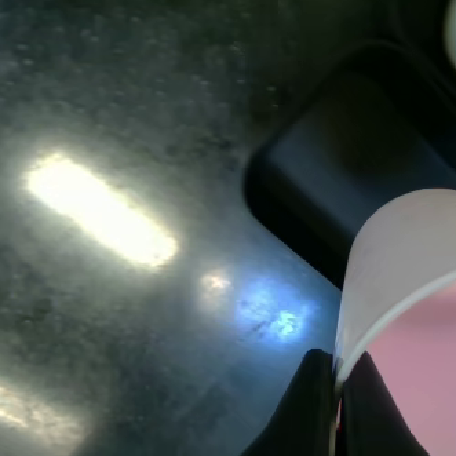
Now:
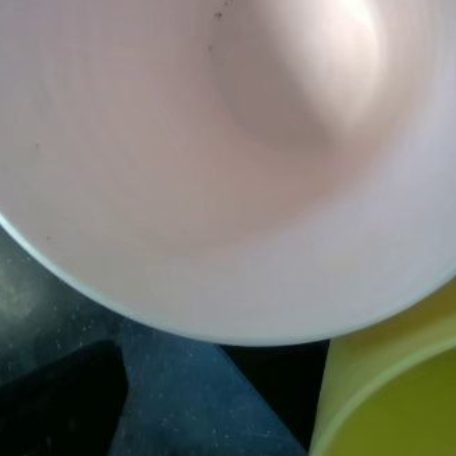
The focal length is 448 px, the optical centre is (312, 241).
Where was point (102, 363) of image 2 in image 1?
on the gripper
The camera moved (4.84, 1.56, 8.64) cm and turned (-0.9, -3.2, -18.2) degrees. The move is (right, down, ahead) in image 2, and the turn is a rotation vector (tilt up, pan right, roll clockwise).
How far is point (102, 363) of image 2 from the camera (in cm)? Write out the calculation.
Match in image 1: it moves with the camera, so can't triangulate
Depth by eye ≈ 8.8 cm
